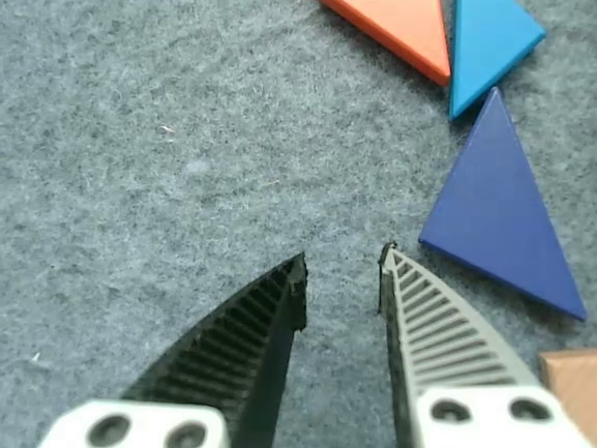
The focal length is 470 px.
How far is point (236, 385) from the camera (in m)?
0.085
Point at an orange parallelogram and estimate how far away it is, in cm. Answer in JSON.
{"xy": [388, 3], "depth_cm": 13.3}
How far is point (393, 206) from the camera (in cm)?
13.8
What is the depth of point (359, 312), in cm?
13.6
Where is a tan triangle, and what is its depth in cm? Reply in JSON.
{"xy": [595, 385], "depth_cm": 11.7}
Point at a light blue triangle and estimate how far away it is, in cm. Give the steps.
Pixel: (487, 28)
Endpoints: (451, 35), (541, 39)
Size in the image = sqrt((541 - 451)**2 + (39 - 35)**2) = 90 px
Real size ~ 2.4 cm
Distance from the camera = focal length * real size / size in the image = 470 * 2.4 / 90 = 12.5 cm
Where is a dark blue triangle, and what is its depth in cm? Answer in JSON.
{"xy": [502, 210], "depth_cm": 12.4}
